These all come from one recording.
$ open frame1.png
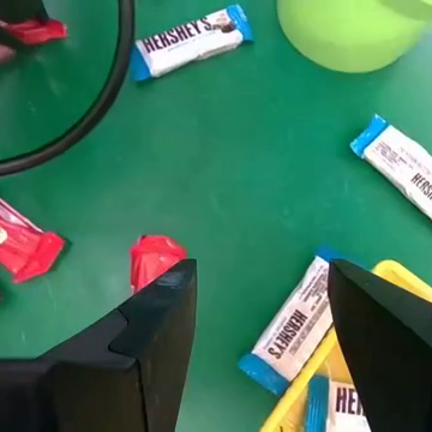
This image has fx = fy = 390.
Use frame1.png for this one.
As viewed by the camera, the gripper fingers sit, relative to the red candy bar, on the right.
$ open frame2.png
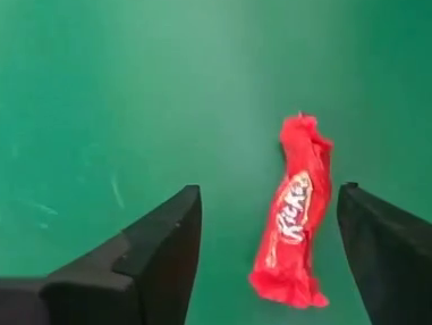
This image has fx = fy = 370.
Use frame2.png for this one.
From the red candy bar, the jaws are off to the left as seen in the photo.
